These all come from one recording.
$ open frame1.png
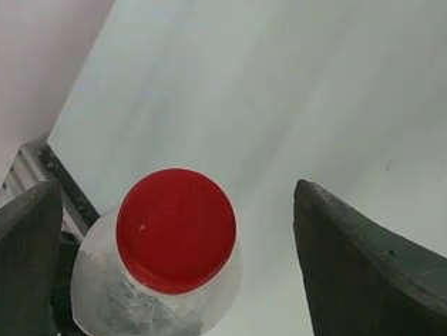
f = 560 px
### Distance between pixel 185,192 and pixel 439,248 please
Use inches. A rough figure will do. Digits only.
12

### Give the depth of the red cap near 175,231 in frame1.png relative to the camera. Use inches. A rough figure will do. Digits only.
6

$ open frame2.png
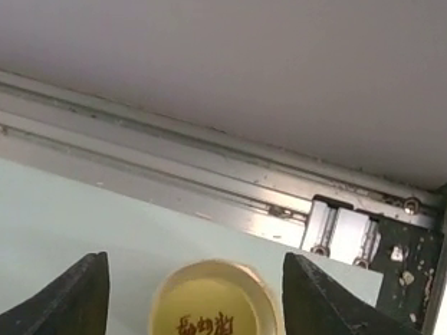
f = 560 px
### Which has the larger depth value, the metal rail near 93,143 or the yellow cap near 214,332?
metal rail

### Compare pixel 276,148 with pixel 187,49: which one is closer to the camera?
pixel 187,49

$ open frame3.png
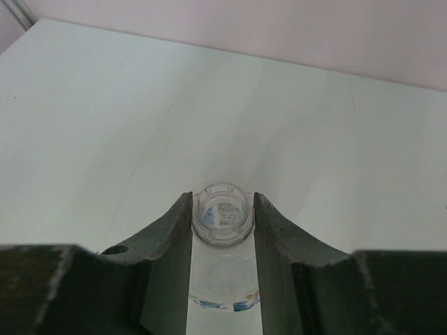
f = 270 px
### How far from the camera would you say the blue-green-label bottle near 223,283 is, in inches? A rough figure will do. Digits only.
6

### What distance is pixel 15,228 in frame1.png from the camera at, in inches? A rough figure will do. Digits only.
4

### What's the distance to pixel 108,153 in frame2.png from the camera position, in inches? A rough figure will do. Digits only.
16

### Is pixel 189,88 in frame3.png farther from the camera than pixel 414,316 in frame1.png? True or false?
True

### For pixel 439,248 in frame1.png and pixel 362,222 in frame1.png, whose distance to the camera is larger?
pixel 439,248 in frame1.png

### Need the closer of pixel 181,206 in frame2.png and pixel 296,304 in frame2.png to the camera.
pixel 296,304 in frame2.png

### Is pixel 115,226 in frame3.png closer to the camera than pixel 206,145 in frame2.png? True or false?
True

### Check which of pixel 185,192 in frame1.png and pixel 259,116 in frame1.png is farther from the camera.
pixel 259,116 in frame1.png

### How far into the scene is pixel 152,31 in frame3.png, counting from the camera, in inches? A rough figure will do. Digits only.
20

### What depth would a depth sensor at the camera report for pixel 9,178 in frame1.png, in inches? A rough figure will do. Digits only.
34

